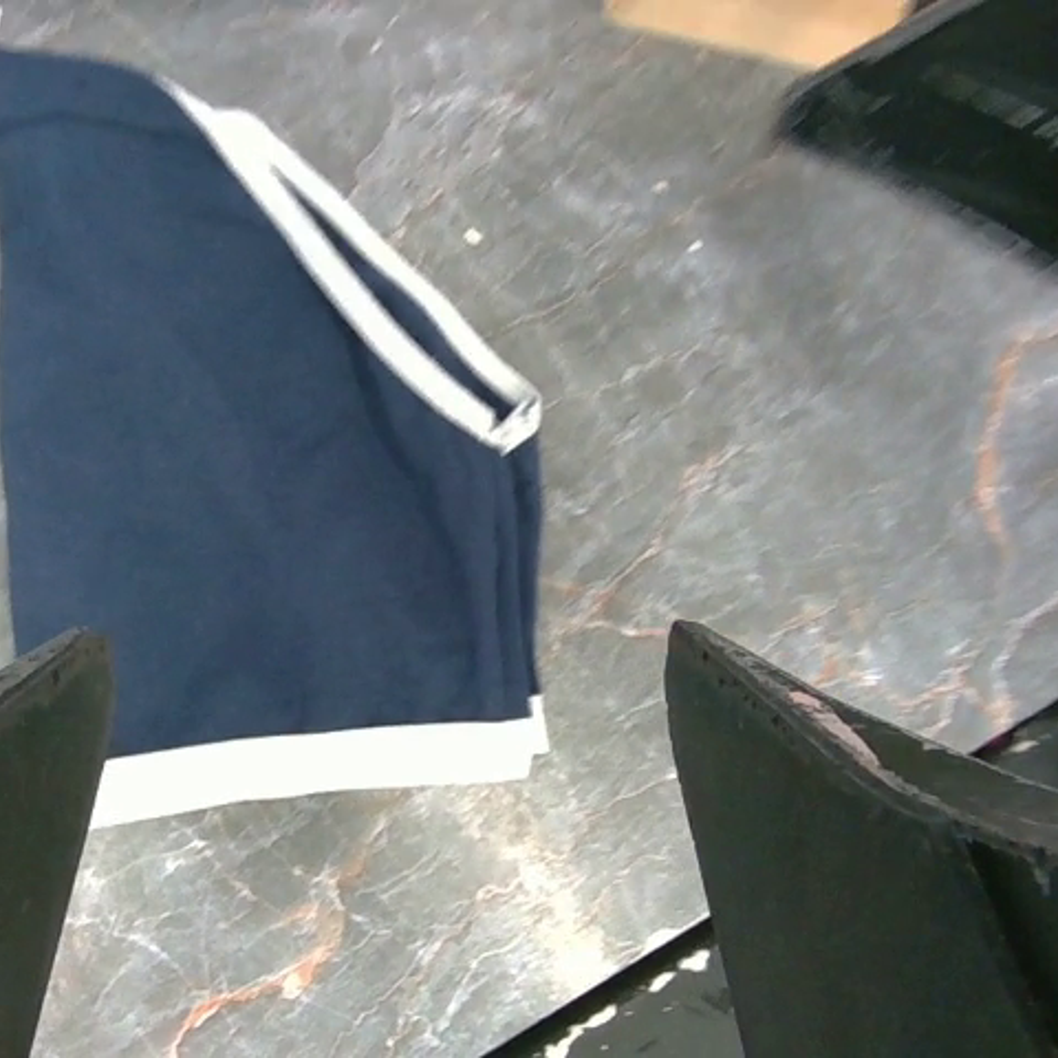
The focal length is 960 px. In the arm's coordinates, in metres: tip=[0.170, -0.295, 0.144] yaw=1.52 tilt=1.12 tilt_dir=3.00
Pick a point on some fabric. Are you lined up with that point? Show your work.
Fabric: at (270, 419)
Going straight down, the gripper lands at: (312, 697)
Offset right in the image ~ -0.013 m
Offset up in the image ~ 0.080 m
Image right, in the arm's axes = (cos(yaw), sin(yaw)) = (cos(1.52), sin(1.52)) = (0.051, 0.999)
Image up, in the arm's axes = (-sin(yaw), cos(yaw)) = (-0.999, 0.051)
Move = offset right * image right + offset up * image up = -0.013 * (0.051, 0.999) + 0.080 * (-0.999, 0.051) = (-0.081, -0.009) m
New position = tip + move = (0.170, -0.295) + (-0.081, -0.009) = (0.089, -0.304) m
Length of the move = sqrt((-0.081)**2 + (-0.009)**2) = 0.081 m
Lined up (within 0.02 m)? 0.081 >= 0.02, so no
